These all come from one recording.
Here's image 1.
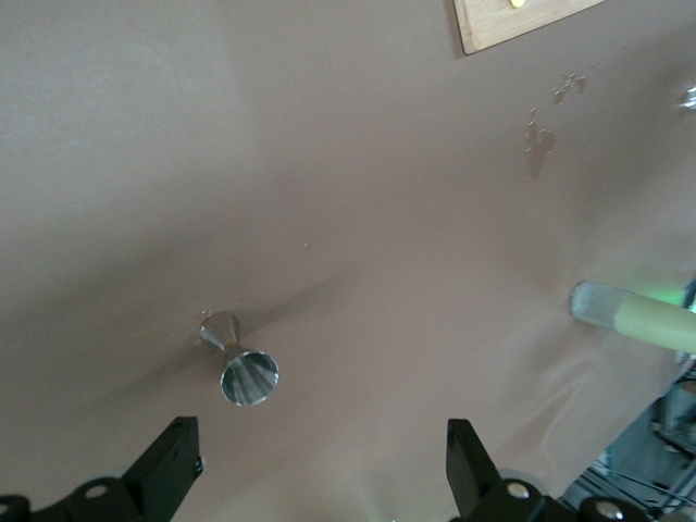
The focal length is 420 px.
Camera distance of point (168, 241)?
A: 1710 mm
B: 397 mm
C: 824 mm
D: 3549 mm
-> B
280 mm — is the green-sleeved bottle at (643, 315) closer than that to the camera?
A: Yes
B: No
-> B
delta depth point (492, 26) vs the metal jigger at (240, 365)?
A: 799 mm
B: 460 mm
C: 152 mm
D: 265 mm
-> C
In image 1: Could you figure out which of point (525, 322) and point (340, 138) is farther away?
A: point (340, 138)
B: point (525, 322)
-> B
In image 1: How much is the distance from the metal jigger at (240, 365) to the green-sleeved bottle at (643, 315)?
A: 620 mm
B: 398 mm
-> A
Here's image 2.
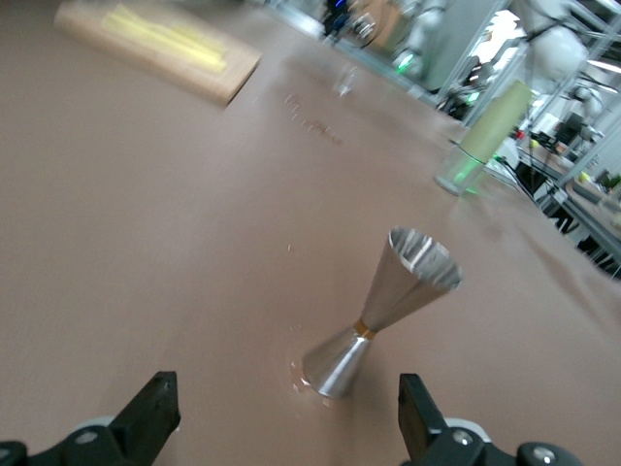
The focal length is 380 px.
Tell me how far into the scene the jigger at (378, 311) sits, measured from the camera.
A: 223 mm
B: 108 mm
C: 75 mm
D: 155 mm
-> A
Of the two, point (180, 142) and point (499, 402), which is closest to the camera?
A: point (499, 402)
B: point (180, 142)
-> A
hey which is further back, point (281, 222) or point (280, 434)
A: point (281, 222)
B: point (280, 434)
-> A
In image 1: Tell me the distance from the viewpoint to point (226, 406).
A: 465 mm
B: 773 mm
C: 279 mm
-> A
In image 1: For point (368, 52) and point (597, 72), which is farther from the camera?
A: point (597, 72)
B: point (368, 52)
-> A
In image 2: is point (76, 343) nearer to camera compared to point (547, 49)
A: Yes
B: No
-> A
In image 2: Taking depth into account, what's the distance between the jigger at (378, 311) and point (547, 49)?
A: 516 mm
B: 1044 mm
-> B
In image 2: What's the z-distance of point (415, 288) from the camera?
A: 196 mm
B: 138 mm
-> A
